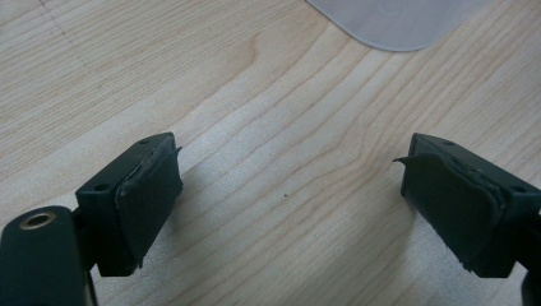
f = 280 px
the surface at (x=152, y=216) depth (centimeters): 7
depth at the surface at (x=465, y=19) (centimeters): 14
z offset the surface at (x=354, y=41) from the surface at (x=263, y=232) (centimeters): 4
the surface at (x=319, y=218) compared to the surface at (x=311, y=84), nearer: surface at (x=319, y=218)
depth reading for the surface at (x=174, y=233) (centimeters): 9
